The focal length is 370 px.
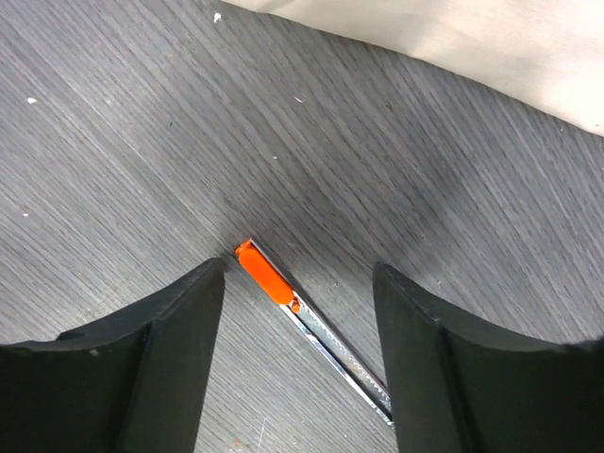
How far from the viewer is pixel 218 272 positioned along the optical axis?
0.13m

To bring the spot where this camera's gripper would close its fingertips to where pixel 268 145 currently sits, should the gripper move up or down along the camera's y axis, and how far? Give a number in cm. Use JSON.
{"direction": "up", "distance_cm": 4.7}

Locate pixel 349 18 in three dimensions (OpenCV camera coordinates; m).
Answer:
(0.013, -0.058, 0.101)

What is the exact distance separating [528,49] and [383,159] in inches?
2.13

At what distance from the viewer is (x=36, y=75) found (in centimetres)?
12.7

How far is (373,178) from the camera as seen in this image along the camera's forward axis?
13.7 cm

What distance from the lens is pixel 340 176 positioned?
0.14m

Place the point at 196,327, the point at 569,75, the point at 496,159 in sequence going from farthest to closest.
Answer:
the point at 496,159, the point at 569,75, the point at 196,327

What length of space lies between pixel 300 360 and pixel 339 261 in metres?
0.05

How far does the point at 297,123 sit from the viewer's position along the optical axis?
0.429 feet

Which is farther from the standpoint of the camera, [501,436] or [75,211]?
[75,211]

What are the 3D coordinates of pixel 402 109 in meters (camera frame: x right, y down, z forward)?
(0.035, -0.041, 0.128)

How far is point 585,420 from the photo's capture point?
35 mm

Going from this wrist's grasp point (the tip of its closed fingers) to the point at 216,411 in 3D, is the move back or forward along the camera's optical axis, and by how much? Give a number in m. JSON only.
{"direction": "back", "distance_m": 0.042}

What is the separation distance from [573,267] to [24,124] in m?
0.22

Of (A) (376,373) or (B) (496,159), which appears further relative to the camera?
(B) (496,159)

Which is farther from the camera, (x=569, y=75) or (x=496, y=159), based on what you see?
(x=496, y=159)

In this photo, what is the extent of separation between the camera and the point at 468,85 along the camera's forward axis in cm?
12.5

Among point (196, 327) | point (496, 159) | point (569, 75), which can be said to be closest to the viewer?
point (196, 327)

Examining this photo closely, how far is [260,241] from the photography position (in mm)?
148

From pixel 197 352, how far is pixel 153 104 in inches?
3.50

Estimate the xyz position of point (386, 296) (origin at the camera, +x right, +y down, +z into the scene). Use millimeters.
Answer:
(24, 20, 106)

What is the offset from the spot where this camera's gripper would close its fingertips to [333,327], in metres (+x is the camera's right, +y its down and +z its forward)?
(0.016, 0.027, 0.012)

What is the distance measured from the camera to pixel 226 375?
173 millimetres

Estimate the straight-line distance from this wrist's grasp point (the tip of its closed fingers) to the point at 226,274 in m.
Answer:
0.03

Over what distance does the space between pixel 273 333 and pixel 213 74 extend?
0.11 m
